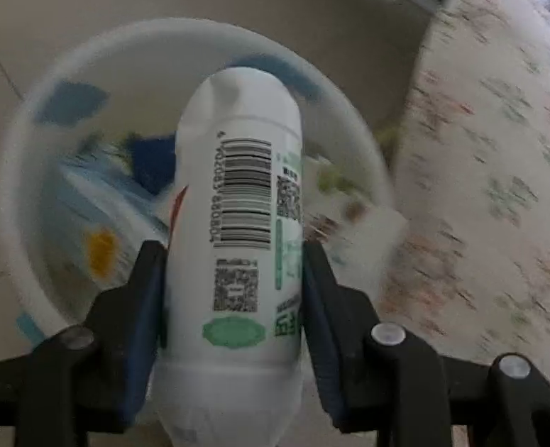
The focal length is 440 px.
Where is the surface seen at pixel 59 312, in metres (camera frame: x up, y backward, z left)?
(-0.036, -0.148, 0.079)

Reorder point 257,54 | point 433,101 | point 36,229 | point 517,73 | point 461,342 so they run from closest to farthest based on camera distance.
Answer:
1. point 36,229
2. point 461,342
3. point 257,54
4. point 433,101
5. point 517,73

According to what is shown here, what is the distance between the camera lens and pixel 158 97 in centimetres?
24.5

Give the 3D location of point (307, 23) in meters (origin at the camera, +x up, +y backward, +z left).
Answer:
(0.331, -0.675, -0.060)

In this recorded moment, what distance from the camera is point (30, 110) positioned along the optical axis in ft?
0.520

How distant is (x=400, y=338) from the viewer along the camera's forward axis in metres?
0.082

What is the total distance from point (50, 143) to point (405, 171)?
0.188 metres

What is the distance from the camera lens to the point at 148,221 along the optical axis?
19.0 centimetres

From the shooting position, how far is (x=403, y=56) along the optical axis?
2.413 feet

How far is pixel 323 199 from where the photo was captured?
20.1 centimetres

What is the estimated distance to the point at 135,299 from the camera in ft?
0.292

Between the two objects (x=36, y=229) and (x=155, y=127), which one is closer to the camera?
(x=36, y=229)

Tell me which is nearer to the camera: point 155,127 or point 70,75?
point 70,75

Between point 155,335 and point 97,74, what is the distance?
0.152 metres

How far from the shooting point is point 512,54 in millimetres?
298

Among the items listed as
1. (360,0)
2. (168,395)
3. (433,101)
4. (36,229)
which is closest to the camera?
(168,395)

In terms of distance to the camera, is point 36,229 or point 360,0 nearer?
point 36,229

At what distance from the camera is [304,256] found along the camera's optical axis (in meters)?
0.109

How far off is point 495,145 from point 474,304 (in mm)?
106

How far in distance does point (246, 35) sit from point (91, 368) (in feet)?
0.627

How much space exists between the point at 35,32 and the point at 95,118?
15.72 inches

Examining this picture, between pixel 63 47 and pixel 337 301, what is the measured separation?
56.3 centimetres

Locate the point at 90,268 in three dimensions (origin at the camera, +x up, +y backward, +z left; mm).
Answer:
(-25, -207, 92)
